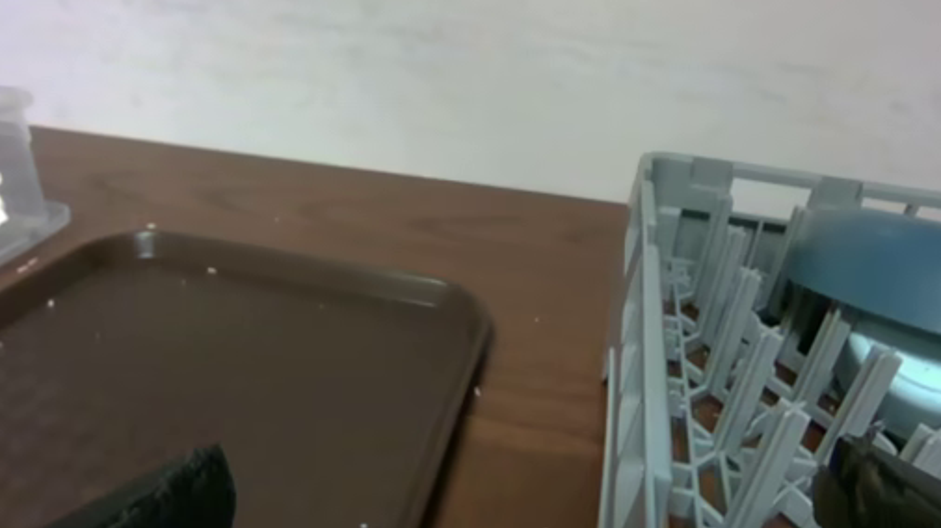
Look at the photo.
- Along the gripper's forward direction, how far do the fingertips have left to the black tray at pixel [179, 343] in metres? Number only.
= 0.243
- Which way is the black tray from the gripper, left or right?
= left
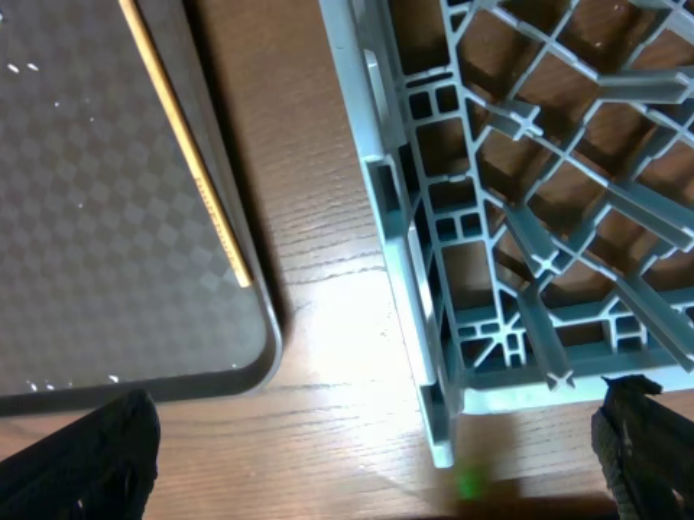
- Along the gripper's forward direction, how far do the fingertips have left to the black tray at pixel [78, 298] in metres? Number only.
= 0.210
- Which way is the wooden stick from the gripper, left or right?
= left
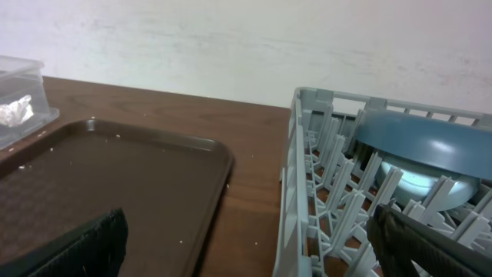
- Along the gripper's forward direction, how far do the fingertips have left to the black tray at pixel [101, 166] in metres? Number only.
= 0.241
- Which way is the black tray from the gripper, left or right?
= left
